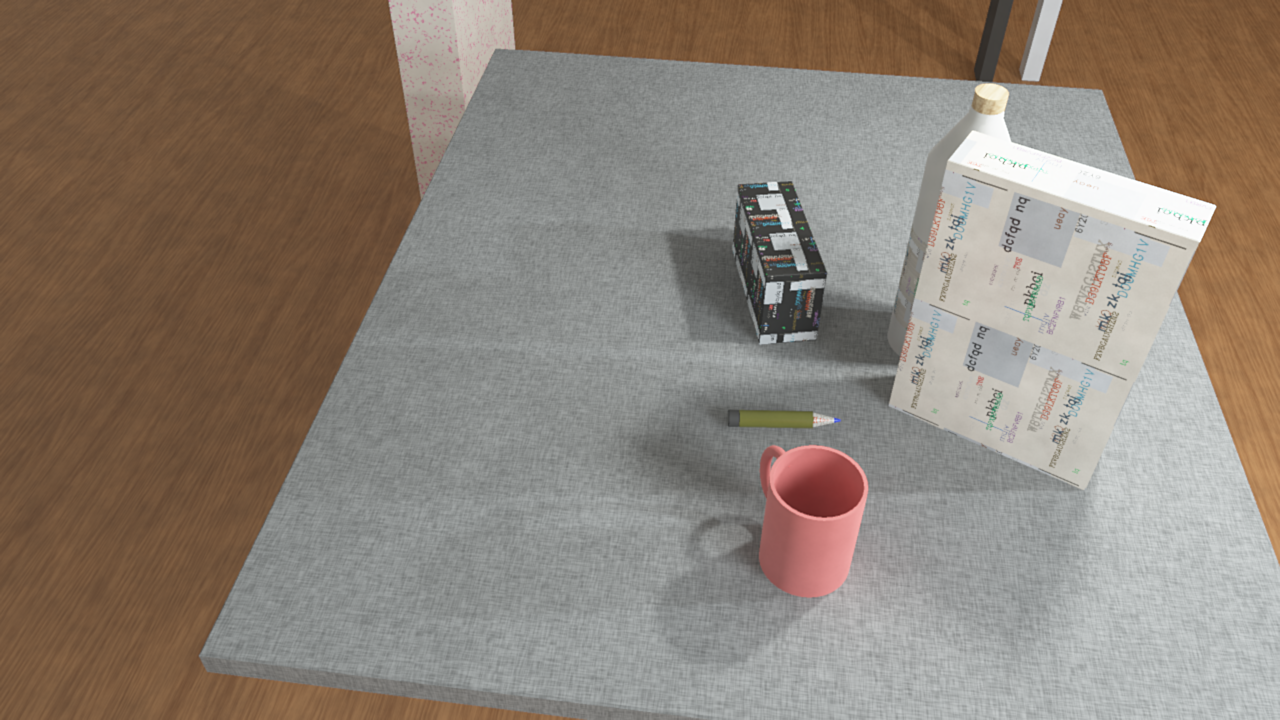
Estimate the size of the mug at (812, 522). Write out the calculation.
Actual size ~ 13.3 cm
Endpoints: (812, 596), (814, 446)
Size in pixels = sqrt((814 - 812)**2 + (596 - 446)**2) = 150 px
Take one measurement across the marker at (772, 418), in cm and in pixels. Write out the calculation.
Actual size ~ 11.6 cm
Endpoints: (727, 418), (840, 420)
Size in pixels = sqrt((840 - 727)**2 + (420 - 418)**2) = 113 px
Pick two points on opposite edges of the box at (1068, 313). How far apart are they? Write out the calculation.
Actual size ~ 20.6 cm
Endpoints: (926, 251), (1149, 348)
Size in pixels = sqrt((1149 - 926)**2 + (348 - 251)**2) = 243 px
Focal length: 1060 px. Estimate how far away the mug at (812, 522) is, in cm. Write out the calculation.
Depth = focal length * actual size / size in pixels = 1060 * 13.3 / 150 = 94.0 cm
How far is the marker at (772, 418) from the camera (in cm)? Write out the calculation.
Depth = focal length * actual size / size in pixels = 1060 * 11.6 / 113 = 108.8 cm
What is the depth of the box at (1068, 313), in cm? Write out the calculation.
Depth = focal length * actual size / size in pixels = 1060 * 20.6 / 243 = 89.9 cm
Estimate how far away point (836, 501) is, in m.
0.957
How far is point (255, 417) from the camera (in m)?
2.106
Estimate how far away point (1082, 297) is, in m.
0.910
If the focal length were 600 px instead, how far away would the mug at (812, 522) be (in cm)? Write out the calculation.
Depth = focal length * actual size / size in pixels = 600 * 13.3 / 150 = 53.2 cm
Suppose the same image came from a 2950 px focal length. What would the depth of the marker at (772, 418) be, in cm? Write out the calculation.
Depth = focal length * actual size / size in pixels = 2950 * 11.6 / 113 = 302.8 cm
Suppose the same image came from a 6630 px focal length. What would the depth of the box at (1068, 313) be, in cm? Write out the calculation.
Depth = focal length * actual size / size in pixels = 6630 * 20.6 / 243 = 562.0 cm
